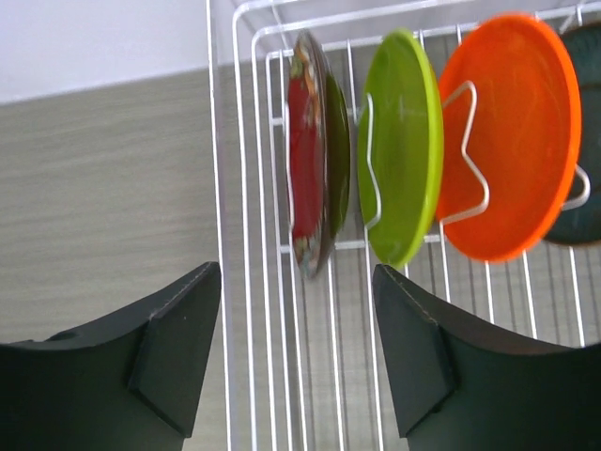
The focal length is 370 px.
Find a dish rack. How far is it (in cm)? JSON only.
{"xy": [307, 389], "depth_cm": 31.3}
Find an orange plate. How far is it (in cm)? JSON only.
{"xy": [524, 140], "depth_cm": 20.1}
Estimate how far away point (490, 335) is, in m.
0.074
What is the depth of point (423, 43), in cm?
31.6
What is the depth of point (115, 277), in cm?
35.0
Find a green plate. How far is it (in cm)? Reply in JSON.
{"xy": [401, 85], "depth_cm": 20.8}
